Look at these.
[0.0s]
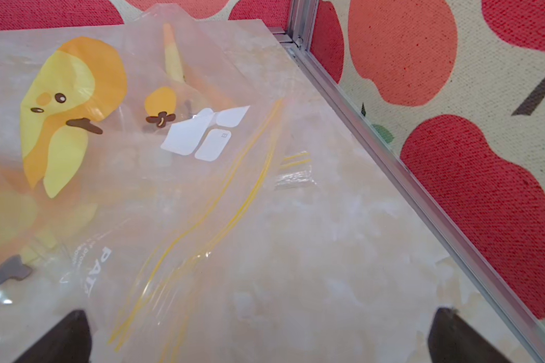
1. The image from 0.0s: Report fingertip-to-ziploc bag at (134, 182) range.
20.9cm
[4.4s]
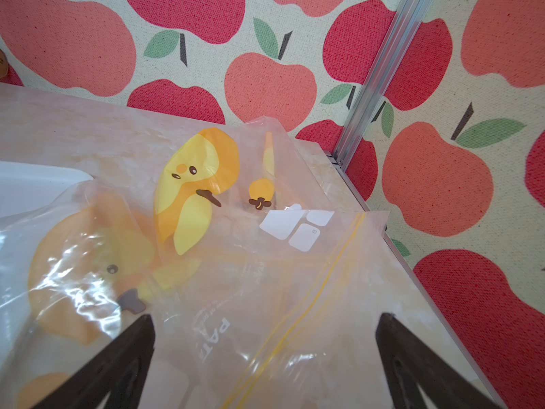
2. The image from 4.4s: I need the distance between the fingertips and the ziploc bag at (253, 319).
10.1cm
